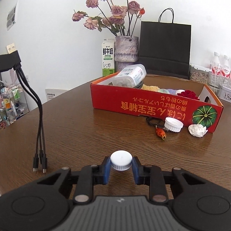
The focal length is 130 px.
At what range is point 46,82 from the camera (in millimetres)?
1167

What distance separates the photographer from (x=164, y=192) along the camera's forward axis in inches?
2.20

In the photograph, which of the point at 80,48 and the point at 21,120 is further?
the point at 80,48

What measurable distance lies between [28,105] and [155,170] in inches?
73.99

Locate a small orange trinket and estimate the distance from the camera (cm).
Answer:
(161, 133), 23.8 cm

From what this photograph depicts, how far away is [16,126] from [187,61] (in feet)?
2.318

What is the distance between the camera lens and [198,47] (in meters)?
0.537

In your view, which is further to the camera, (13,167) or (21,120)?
(21,120)

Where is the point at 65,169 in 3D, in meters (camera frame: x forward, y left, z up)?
(0.084, 0.036, -0.037)

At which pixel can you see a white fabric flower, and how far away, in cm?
(197, 130), 23.6 cm

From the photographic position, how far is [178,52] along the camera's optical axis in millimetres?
517

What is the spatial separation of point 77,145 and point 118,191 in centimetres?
12.0

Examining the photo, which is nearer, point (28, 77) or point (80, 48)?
point (80, 48)

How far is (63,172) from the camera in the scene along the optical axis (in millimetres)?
79

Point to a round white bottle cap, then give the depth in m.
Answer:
(121, 162), 0.124 m

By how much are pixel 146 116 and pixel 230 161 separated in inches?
8.71

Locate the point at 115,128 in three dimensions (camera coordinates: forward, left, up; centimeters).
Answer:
(27.9, 0.1, -2.7)

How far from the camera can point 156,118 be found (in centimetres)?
30.7

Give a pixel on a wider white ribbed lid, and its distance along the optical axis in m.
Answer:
[174,125], 0.244 m

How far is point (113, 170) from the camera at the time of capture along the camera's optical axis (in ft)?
0.597

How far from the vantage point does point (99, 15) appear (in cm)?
67.9
